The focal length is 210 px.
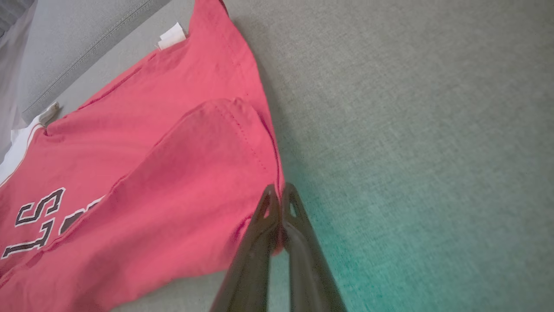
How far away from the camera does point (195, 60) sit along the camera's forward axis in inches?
6.93

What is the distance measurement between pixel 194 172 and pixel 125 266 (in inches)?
3.04

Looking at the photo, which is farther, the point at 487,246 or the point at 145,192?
the point at 145,192

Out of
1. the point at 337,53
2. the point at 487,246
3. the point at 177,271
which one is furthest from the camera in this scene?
the point at 337,53

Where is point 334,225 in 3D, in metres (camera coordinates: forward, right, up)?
(0.122, 0.033, -0.029)

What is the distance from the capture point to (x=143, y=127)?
17.6cm

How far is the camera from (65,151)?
205 millimetres

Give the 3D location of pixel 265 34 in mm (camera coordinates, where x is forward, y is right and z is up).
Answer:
(173, -9, 114)

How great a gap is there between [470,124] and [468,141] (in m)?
0.010

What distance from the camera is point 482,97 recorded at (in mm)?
114

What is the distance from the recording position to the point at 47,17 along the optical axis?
472mm

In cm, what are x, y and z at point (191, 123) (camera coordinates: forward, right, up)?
(12.8, -5.2, 3.0)

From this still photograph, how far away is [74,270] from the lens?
140 mm

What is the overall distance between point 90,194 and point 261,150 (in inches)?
6.26

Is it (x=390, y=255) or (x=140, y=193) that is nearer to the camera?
(x=390, y=255)

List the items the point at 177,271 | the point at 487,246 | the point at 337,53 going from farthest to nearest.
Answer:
1. the point at 337,53
2. the point at 177,271
3. the point at 487,246

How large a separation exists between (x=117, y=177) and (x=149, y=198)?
0.050 m

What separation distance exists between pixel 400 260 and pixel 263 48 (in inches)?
6.83

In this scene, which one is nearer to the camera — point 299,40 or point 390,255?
point 390,255

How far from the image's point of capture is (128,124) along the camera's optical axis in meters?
0.182

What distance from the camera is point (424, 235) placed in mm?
108

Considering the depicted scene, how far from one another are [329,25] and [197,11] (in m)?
0.115

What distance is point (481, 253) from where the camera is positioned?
10.0 cm
